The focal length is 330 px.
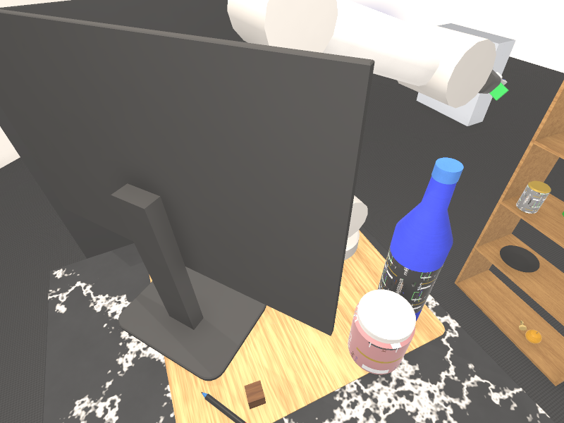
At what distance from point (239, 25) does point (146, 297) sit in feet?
1.555

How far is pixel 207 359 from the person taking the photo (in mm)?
513

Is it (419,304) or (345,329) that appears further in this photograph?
(345,329)

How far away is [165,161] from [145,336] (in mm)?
346

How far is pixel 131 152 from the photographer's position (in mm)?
361

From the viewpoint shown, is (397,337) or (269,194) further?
(397,337)

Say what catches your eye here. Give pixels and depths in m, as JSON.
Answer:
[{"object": "block", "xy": [254, 394], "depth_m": 0.461}, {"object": "jar", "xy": [381, 331], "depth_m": 0.434}, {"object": "bottle", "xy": [422, 239], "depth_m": 0.425}, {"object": "monitor", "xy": [197, 168], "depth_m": 0.321}]

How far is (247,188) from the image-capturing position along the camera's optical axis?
302 mm

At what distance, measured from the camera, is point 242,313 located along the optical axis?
0.571 m

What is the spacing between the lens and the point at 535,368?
1.403 metres

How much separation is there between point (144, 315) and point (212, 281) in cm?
12.8

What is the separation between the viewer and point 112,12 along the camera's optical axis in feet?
2.213

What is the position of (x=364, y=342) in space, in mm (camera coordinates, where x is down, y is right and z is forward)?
(182, 114, 457)

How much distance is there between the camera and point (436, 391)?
481mm

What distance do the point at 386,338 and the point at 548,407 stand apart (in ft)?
4.558

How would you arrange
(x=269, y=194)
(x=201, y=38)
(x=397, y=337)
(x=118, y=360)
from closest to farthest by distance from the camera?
1. (x=201, y=38)
2. (x=269, y=194)
3. (x=397, y=337)
4. (x=118, y=360)

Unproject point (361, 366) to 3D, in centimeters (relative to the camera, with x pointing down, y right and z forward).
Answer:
(23.5, 12.0, 49.9)

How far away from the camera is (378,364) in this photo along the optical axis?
47.2cm
